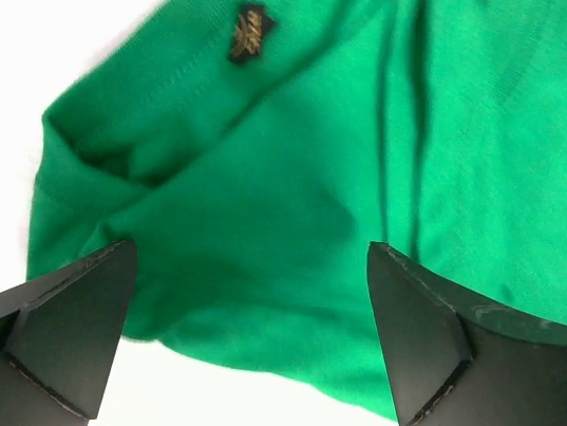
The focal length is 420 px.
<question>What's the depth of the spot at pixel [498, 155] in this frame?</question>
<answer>Maybe 16.7 cm.</answer>
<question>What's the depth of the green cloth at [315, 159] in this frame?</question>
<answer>Maybe 15.3 cm.</answer>
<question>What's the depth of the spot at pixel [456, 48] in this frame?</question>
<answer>Maybe 14.0 cm.</answer>
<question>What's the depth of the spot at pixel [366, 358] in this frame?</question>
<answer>Maybe 20.6 cm.</answer>
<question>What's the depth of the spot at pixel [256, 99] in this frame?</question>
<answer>Maybe 14.0 cm.</answer>
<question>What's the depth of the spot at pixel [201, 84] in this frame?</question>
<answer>Maybe 13.4 cm.</answer>
